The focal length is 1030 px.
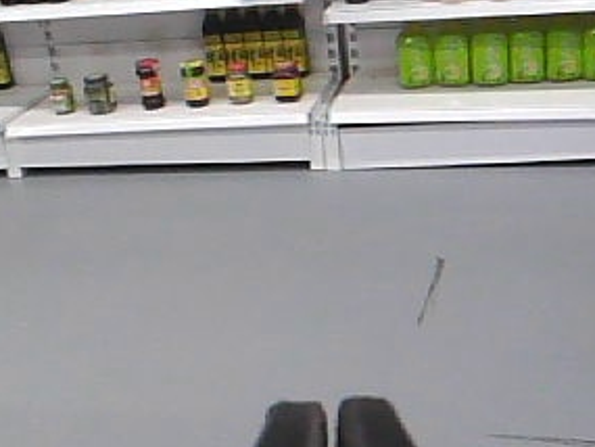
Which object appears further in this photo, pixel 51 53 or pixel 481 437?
pixel 51 53

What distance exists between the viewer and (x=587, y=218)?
230.5cm

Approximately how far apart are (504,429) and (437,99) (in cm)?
124.4

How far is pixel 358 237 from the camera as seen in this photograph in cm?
234.3

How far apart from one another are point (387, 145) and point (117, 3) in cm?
80.2

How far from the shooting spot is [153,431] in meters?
1.731

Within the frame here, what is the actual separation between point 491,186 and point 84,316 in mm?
1028

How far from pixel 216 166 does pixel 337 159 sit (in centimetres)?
35.0

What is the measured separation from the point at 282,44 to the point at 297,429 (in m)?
2.820

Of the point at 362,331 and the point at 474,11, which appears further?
the point at 474,11

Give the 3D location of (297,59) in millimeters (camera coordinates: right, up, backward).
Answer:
(0, 457, -2876)

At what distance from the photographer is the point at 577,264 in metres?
2.116

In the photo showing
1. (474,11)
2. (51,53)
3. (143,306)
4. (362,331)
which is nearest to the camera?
(362,331)

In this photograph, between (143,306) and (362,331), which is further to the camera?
(143,306)

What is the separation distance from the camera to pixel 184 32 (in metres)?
3.052

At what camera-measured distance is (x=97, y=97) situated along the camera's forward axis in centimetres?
286.0

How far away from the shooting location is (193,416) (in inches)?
69.17

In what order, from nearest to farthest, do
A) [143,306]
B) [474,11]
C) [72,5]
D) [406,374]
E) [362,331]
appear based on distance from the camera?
[406,374] → [362,331] → [143,306] → [474,11] → [72,5]

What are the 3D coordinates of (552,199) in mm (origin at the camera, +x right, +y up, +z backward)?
(599, 56, -2419)

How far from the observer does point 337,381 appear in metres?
1.810

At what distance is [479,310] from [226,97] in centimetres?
118.1

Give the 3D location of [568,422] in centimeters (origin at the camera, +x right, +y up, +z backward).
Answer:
(43.0, -31.7, -163.3)

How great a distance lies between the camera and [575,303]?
6.459 ft
